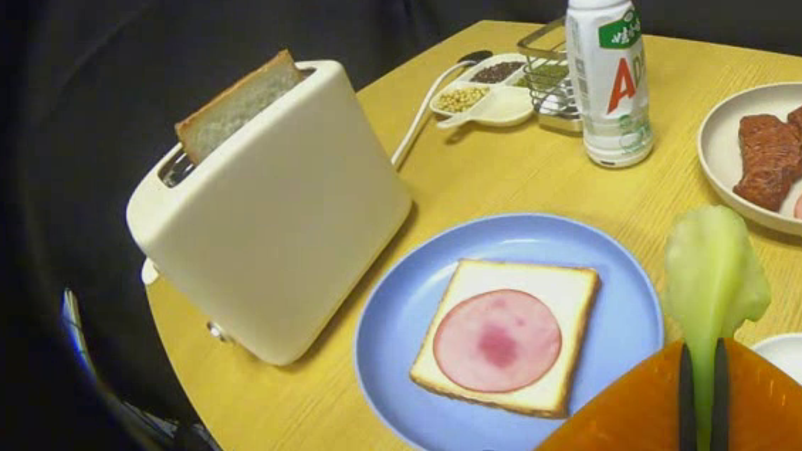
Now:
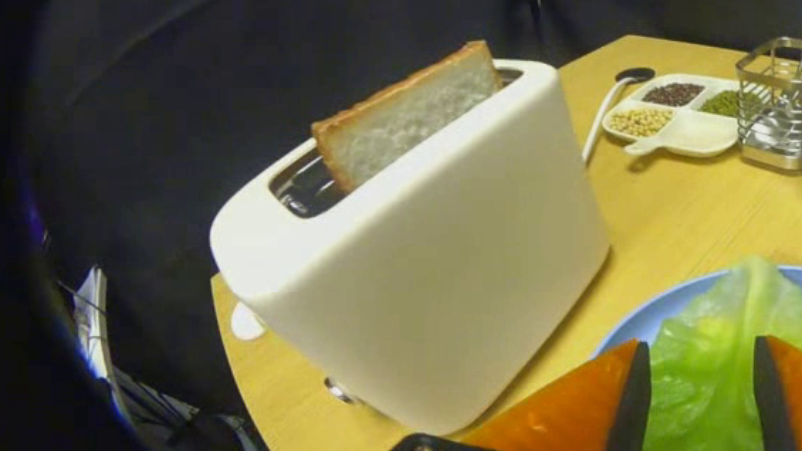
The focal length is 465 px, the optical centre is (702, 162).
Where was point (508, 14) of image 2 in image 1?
[383, 10]
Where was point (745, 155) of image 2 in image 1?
[542, 122]
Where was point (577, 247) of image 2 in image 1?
[371, 207]
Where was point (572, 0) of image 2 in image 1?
out of view
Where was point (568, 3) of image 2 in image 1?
out of view
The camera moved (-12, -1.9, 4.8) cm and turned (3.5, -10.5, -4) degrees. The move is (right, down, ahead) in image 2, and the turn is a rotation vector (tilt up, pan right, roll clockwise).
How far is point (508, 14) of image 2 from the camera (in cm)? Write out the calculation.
Match in image 1: (383, 10)
Lens distortion: too large to triangulate
Depth by eye ≈ 95.5 cm
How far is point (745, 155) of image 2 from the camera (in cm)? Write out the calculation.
Match in image 1: (542, 122)
Lens distortion: too large to triangulate
Depth by eye ≈ 44.2 cm
